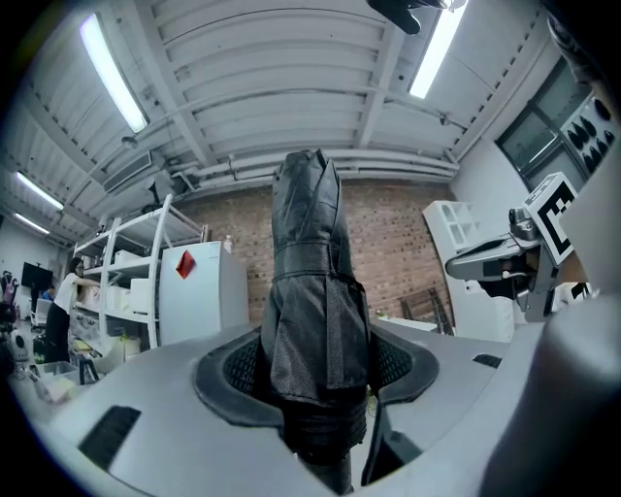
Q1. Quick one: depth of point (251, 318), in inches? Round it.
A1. It's 49 in away.

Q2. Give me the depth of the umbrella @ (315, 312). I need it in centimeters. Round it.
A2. Maybe 8 cm.

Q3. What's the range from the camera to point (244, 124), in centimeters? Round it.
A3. Maybe 121 cm.

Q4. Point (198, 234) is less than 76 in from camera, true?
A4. yep

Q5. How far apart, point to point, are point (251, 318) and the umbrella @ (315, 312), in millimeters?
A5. Looks like 1443 mm.

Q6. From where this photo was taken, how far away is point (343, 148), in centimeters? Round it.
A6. Somewhere near 170 cm.

